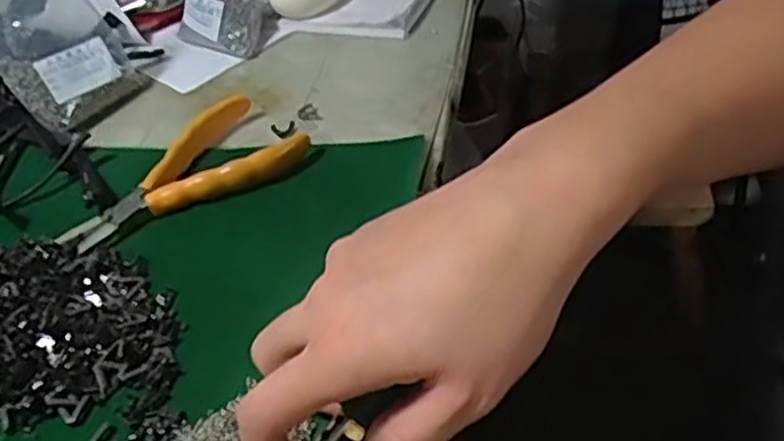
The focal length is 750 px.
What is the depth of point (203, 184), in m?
0.43
